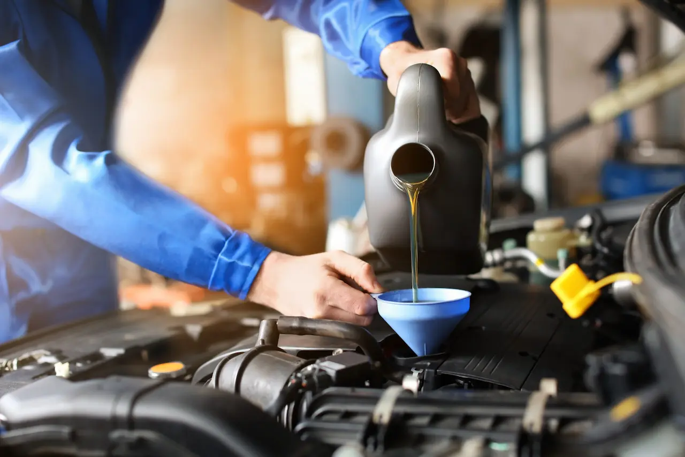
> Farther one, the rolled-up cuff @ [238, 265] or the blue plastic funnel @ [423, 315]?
the rolled-up cuff
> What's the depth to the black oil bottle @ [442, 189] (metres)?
1.26 m
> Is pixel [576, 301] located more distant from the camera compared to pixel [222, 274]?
no
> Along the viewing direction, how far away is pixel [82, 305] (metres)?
1.80 m
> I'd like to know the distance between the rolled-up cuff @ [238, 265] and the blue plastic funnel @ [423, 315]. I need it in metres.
0.33 m
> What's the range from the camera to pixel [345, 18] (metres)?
1.74 m
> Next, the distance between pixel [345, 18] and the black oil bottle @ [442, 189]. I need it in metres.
0.59 m
